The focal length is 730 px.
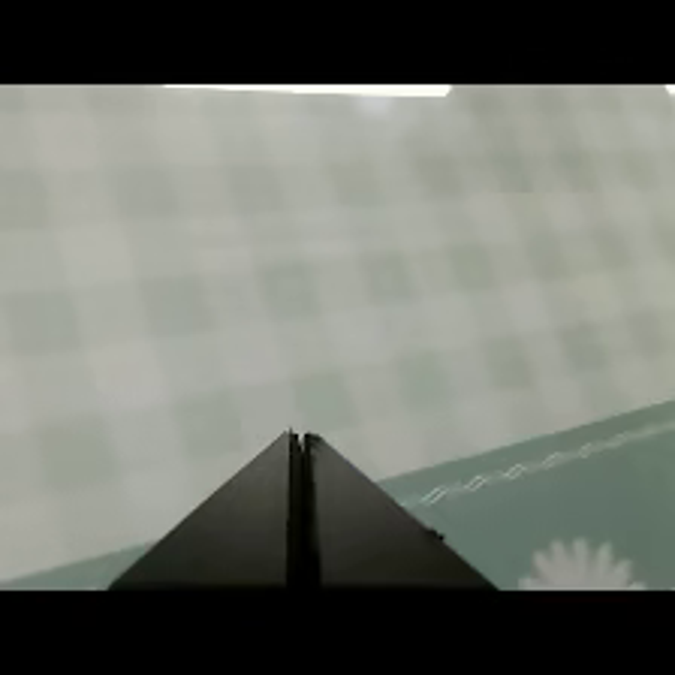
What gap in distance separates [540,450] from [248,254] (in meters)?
0.25

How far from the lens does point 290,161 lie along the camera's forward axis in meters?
0.51

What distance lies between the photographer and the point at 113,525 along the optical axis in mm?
387

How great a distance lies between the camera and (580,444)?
20.91 inches

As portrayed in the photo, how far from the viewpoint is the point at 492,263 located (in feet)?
1.82

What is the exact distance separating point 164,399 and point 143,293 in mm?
66

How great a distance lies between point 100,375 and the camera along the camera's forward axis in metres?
0.41

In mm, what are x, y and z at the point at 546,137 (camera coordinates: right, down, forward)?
(198, -181, 618)

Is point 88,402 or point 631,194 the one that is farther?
point 631,194

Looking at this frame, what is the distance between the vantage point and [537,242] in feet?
1.92

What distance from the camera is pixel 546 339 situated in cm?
55.2

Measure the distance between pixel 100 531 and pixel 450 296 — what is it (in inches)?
11.42

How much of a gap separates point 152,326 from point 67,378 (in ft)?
0.19

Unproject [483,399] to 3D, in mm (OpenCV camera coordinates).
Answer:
(119, 35, 509)

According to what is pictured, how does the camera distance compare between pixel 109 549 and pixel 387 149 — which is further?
pixel 387 149

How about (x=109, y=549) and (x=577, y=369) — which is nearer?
(x=109, y=549)

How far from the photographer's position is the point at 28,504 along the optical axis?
0.37 meters

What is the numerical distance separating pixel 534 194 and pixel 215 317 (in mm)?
308

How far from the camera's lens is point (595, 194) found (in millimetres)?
631

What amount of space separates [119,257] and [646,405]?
0.41 meters

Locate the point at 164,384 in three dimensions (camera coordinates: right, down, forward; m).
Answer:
(-0.087, 0.021, 0.421)
